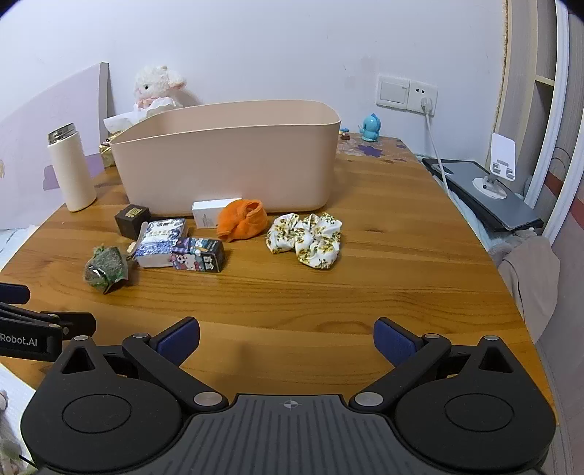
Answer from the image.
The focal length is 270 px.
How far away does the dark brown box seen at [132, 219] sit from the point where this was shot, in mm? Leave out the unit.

276

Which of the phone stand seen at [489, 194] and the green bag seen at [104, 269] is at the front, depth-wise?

green bag

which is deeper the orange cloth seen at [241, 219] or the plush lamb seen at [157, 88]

plush lamb

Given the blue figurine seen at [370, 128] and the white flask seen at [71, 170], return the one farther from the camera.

blue figurine

